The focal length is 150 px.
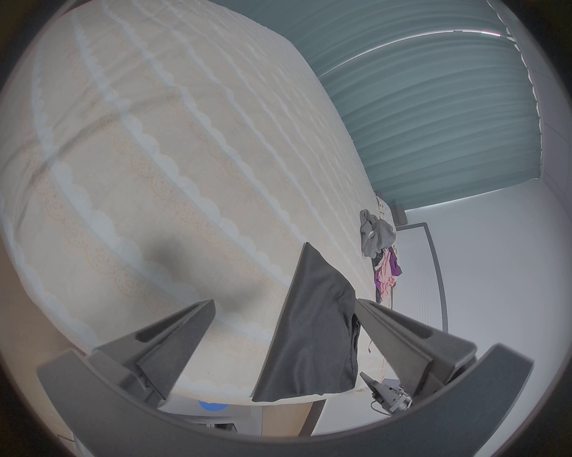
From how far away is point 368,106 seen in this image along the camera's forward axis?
103.9 cm

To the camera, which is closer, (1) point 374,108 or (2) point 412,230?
(1) point 374,108

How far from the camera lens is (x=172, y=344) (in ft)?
0.15

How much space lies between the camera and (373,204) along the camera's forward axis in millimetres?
1032

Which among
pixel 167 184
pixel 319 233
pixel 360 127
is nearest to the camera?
pixel 167 184

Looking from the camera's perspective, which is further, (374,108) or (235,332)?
(374,108)

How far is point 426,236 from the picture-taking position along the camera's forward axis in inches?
46.31

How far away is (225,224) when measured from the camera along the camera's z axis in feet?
0.51

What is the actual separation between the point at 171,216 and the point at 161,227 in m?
0.01

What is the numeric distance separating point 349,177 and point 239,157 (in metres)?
0.55

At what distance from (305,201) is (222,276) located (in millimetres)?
201

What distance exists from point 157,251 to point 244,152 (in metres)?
0.16

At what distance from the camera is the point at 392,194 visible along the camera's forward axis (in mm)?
1557

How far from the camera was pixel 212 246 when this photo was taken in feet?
0.46

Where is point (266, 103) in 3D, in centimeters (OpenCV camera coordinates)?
(-3.7, -24.7, 25.2)

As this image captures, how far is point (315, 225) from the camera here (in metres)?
0.30

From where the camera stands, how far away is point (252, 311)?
159mm

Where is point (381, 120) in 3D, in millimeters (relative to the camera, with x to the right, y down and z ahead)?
(866, -979, 1078)

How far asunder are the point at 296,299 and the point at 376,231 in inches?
20.15

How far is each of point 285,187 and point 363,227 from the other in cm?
45.7

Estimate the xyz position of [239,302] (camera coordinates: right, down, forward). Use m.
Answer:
(-0.048, 0.078, 0.150)

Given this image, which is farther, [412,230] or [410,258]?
[412,230]

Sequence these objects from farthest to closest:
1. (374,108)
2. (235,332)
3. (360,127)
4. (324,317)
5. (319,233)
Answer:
(360,127)
(374,108)
(319,233)
(324,317)
(235,332)
